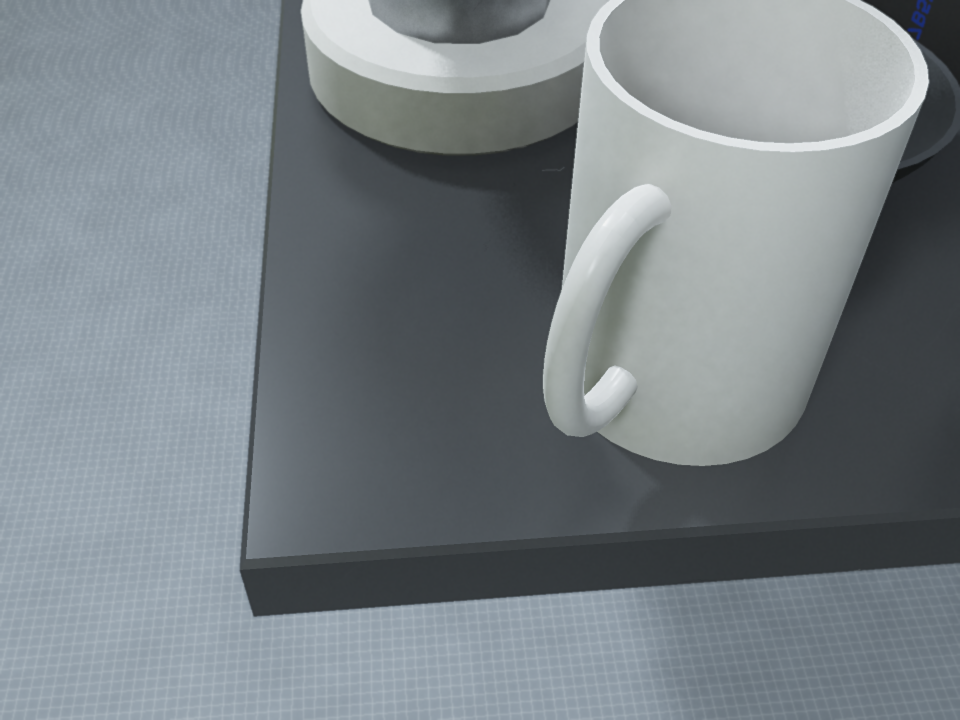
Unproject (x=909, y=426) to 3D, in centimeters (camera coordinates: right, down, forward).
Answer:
(13.1, 2.0, 31.5)

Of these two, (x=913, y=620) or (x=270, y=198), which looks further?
(x=913, y=620)

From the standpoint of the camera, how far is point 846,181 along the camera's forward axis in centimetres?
23.1

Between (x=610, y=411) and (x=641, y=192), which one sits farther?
(x=610, y=411)

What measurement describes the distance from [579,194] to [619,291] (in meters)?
0.027

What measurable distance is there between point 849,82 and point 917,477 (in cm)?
11.5

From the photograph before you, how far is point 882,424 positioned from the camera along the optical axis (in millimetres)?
315

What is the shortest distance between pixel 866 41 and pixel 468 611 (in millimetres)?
864

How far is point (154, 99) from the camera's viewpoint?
5.443 ft

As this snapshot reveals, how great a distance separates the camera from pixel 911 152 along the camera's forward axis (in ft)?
1.249

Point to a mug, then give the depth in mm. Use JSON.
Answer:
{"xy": [720, 215], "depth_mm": 236}

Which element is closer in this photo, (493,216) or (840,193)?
(840,193)

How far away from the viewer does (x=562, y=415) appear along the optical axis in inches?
10.07

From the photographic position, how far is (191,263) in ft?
4.589

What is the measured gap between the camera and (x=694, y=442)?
0.296 meters

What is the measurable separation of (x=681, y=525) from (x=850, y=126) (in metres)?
0.119

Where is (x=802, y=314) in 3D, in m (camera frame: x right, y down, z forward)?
(0.082, -0.012, 0.263)

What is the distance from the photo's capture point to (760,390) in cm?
28.2
